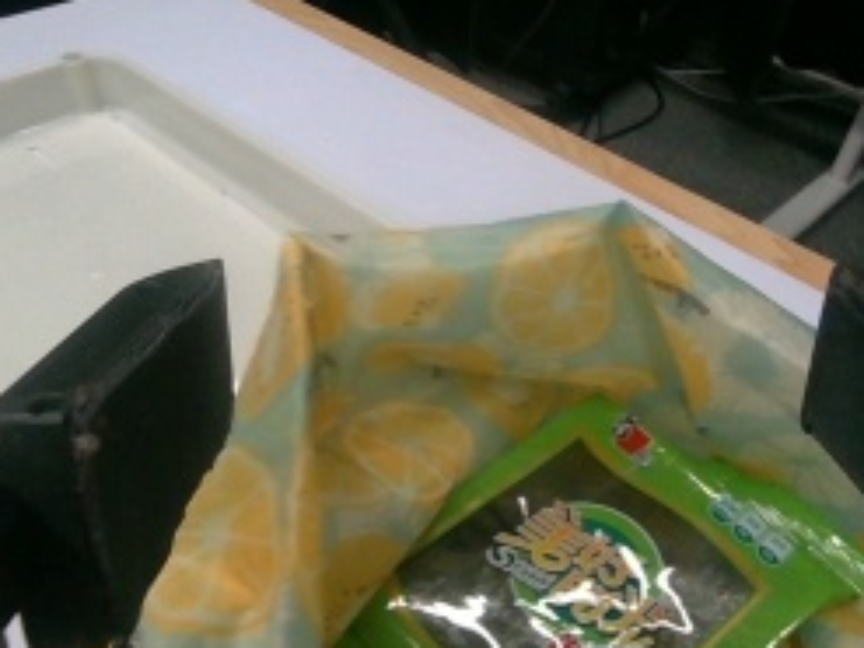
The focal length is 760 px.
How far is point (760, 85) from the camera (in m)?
1.923
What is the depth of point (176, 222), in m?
0.419
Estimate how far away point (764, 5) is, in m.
1.810
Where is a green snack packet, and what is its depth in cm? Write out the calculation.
Pixel: (617, 569)
Edges: (412, 548), (843, 541)
Span in pixels = √((843 − 412)² + (548 − 541)²) = 431 px
Actual span ≈ 14.4 cm
Depth = focal length × actual span ÷ span in pixels = 760 × 14.4 ÷ 431 = 25.4 cm
